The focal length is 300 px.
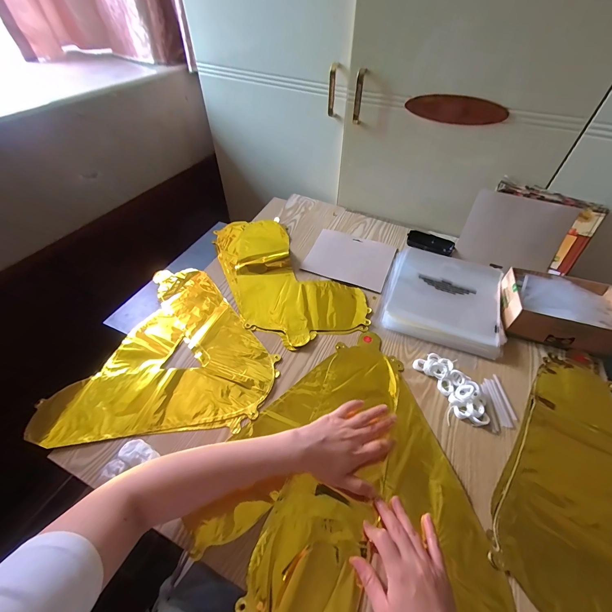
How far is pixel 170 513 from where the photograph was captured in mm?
324

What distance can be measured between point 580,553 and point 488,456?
125 mm

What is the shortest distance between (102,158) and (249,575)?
1.08 m

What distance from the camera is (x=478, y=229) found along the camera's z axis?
688mm

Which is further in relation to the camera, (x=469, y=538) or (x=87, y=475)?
(x=87, y=475)

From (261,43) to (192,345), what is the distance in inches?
46.76

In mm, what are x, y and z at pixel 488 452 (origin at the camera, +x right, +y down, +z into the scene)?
(270, 217, 440)

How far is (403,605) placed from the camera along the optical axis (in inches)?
11.85

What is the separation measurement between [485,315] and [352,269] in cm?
28.9

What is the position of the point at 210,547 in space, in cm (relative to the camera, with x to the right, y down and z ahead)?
(-11.6, 29.5, 36.3)

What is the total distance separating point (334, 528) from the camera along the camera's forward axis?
0.38 m

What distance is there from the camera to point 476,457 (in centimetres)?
43.5

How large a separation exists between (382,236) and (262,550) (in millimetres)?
694

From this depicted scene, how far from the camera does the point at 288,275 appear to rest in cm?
68.0

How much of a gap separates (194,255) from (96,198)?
47.1cm

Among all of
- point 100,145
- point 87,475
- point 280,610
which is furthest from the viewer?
point 100,145

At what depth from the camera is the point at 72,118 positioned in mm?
746

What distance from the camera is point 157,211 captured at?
989 millimetres

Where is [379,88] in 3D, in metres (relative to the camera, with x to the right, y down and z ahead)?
(0.164, -0.486, 0.663)

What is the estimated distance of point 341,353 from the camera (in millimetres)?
546

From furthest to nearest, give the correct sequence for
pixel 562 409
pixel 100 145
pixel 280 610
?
pixel 100 145 → pixel 562 409 → pixel 280 610

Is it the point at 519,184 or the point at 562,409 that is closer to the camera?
the point at 562,409

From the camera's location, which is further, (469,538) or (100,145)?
(100,145)
